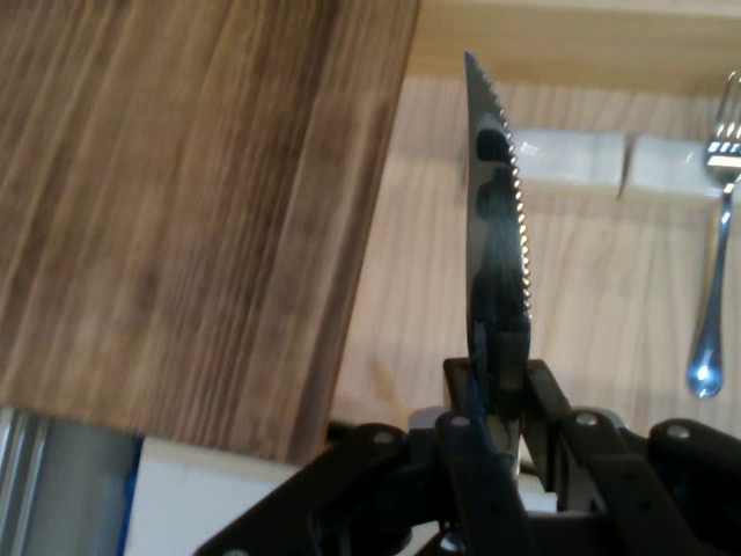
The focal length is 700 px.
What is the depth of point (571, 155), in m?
0.503
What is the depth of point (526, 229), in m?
0.515
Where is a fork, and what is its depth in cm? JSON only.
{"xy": [724, 147], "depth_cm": 47.7}
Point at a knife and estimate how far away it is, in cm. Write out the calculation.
Position in the image: (498, 275)
Endpoints: (466, 261), (528, 261)
Size in pixels = 528 - 466 = 62 px
True size ≈ 1.5 cm
Depth = focal length · true size / size in pixels = 700 · 1.5 / 62 = 16.9 cm
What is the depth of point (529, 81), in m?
0.541
